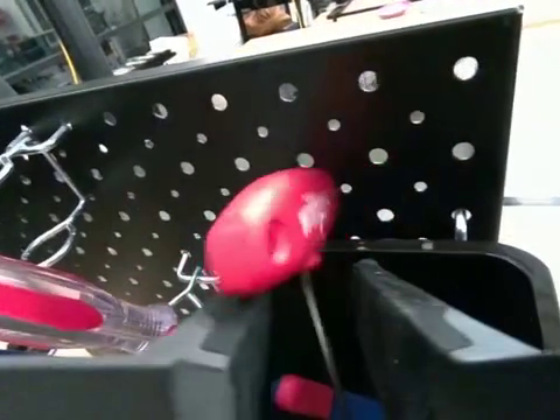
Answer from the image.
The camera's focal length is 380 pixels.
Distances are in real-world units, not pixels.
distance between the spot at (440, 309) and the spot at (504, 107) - 6.7 centimetres.
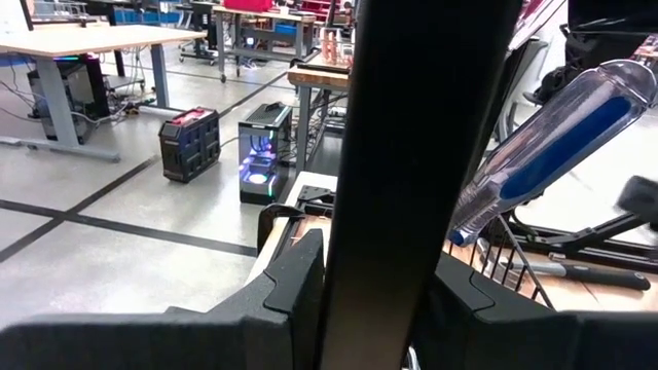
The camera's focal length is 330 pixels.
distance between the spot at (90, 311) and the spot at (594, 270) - 154.4 centimetres.
